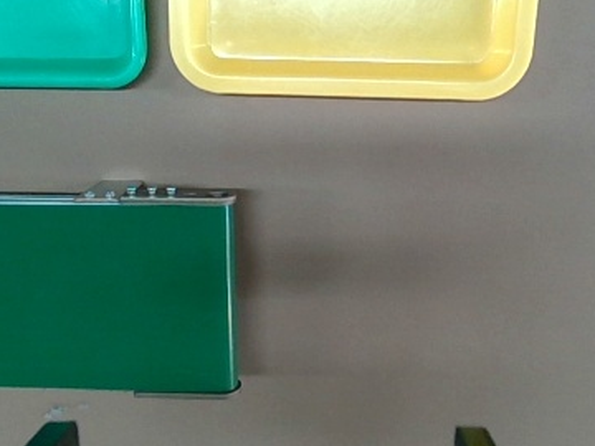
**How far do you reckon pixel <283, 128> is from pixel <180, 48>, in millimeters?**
99 mm.

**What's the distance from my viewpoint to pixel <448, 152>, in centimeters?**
50.7 cm.

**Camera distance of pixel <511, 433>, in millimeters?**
574 mm.

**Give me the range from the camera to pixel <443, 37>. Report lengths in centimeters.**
48.4 cm.

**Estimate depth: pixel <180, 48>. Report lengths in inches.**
18.5 in.

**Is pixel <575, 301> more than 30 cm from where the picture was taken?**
Yep.

